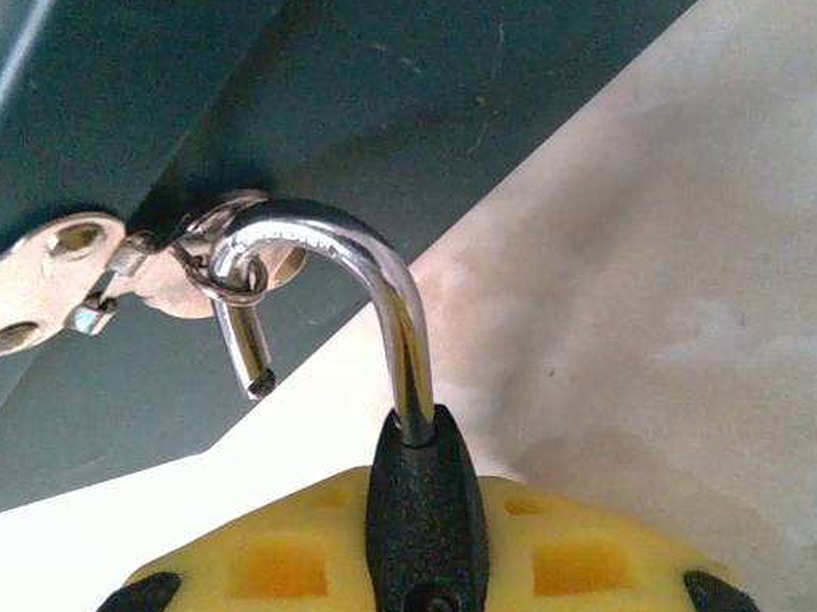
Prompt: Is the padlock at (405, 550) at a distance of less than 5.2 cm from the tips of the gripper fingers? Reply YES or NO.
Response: YES.

